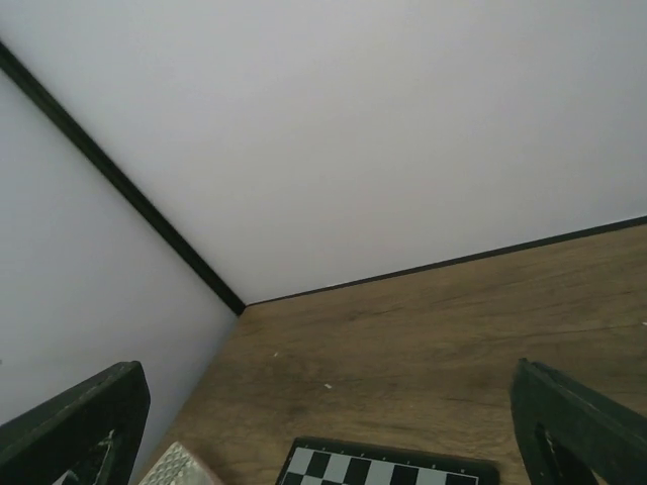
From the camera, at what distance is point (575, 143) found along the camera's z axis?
53.0 cm

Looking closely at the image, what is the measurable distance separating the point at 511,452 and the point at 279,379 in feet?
1.366

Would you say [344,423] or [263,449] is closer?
[344,423]

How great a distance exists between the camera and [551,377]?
0.264 ft

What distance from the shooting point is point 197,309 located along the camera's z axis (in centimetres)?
100.0

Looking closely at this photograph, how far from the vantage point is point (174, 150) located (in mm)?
794

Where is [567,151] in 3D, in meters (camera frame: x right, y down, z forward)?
(0.339, -0.126, 0.539)

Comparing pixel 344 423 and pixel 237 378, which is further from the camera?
pixel 237 378

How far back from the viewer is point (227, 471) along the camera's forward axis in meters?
0.616

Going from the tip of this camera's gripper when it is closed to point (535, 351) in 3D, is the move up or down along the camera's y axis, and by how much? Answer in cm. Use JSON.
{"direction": "down", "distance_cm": 9.8}

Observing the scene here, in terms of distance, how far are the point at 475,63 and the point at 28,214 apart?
0.833 metres

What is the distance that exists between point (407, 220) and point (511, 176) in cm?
18.7

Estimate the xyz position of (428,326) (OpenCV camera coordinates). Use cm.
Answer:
(16.5, 13.1, 60.9)

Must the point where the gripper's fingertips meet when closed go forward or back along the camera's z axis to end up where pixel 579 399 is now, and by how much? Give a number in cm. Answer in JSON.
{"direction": "back", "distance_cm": 2.4}

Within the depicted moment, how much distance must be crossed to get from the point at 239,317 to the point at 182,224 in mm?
305

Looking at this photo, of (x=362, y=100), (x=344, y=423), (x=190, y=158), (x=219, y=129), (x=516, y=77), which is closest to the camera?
(x=516, y=77)

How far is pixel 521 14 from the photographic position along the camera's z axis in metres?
0.458

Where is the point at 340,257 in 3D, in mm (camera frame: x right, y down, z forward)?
(39, 31, 832)

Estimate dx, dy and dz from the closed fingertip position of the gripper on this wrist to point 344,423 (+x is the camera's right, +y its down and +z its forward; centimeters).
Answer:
(3.0, 22.3, 46.2)

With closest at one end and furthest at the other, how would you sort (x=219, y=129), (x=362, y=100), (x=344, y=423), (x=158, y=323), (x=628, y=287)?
(x=628, y=287), (x=344, y=423), (x=362, y=100), (x=219, y=129), (x=158, y=323)

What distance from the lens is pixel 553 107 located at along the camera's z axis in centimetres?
51.0

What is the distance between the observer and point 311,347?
73.9 centimetres

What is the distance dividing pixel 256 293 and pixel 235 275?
0.241 ft

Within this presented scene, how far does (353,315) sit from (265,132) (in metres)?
0.369

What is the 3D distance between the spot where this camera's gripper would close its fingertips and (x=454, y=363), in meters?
0.487

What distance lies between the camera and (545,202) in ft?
1.958

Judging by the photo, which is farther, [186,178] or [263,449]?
[186,178]
